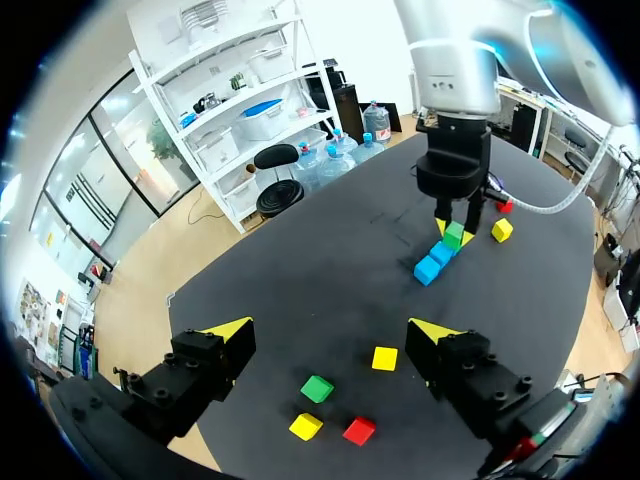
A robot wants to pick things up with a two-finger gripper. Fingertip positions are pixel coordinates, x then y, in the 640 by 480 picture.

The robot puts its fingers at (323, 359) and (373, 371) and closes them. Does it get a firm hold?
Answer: No

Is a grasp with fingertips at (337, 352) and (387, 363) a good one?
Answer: No

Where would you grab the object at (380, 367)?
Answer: [[367, 357], [402, 362]]

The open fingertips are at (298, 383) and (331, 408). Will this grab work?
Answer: Yes

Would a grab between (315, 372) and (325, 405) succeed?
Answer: Yes

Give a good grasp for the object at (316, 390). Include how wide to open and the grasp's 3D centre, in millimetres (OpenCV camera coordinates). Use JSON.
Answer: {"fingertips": [[306, 378], [334, 399]], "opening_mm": 53, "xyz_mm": [-14, 205, 247]}

